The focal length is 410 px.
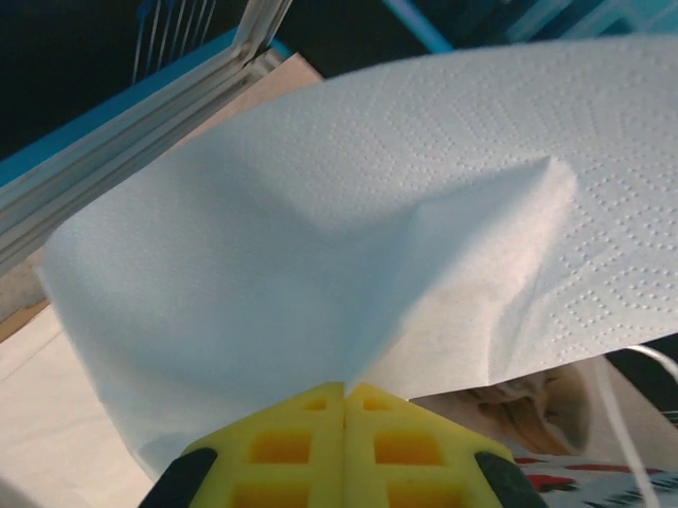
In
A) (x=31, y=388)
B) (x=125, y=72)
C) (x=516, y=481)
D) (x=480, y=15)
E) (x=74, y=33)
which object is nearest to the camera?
(x=516, y=481)

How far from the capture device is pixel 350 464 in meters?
0.059

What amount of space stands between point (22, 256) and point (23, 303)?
4.6cm

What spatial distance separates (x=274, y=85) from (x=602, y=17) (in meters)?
0.367

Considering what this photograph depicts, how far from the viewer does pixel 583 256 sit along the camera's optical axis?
0.073 metres

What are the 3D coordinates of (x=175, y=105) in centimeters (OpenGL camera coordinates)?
(-18.6, 16.8, -46.5)

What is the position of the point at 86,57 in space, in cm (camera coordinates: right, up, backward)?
(-21.3, 16.5, -34.4)

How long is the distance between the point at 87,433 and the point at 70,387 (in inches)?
1.37

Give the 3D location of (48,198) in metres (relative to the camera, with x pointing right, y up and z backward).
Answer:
(-0.259, 0.049, -0.363)

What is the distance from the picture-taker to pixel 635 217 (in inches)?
2.70

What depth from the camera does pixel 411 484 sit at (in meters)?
0.057

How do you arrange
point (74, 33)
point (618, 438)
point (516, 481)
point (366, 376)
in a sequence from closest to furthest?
point (516, 481) → point (366, 376) → point (74, 33) → point (618, 438)

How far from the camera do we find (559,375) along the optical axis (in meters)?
0.491

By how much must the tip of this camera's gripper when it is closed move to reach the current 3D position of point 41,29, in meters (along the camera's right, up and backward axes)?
(-0.206, 0.189, -0.189)

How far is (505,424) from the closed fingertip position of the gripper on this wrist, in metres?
0.444

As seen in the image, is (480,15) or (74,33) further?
(480,15)

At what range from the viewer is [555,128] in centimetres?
6.7

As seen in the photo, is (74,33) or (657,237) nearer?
(657,237)

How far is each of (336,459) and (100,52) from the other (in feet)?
1.347

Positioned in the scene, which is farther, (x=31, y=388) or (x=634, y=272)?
(x=31, y=388)

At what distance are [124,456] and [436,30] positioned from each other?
1.717 ft

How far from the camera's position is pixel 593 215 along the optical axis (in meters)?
0.070

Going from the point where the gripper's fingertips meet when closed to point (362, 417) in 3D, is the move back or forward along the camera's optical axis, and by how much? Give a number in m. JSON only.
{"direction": "back", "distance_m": 0.020}

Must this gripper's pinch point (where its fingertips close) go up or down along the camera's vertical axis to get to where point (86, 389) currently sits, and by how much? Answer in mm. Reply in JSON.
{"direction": "down", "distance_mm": 67}

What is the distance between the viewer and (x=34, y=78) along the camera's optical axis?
31.2 cm

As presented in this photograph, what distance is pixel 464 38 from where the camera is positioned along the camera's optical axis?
47.1cm

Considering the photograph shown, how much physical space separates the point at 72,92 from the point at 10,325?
0.680 feet
